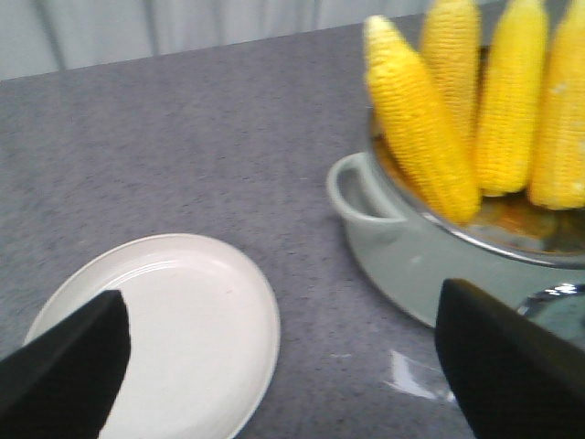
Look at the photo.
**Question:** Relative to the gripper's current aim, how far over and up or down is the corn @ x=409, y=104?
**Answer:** Right 89mm and up 17mm

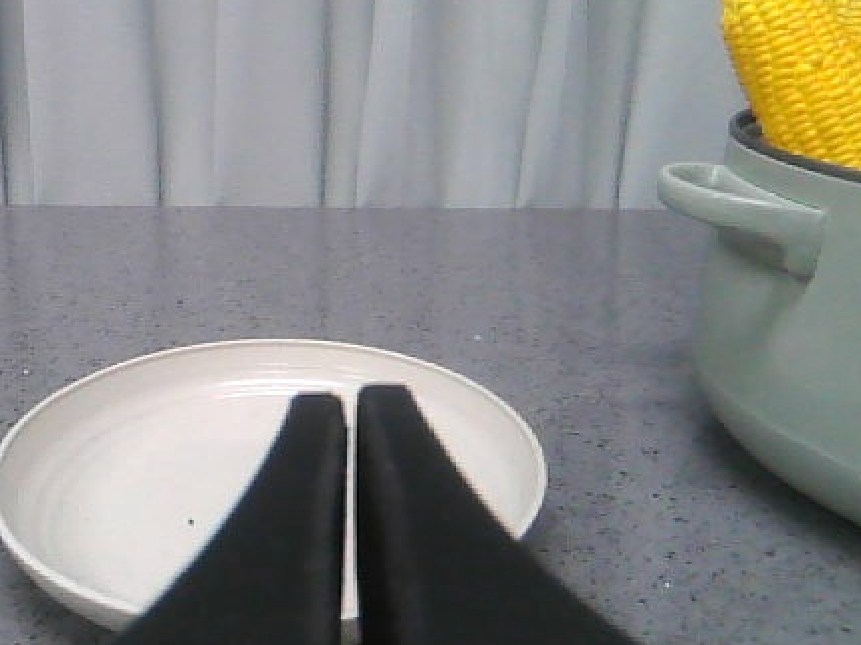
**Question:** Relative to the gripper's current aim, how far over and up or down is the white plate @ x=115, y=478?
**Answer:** Left 84mm and down 163mm

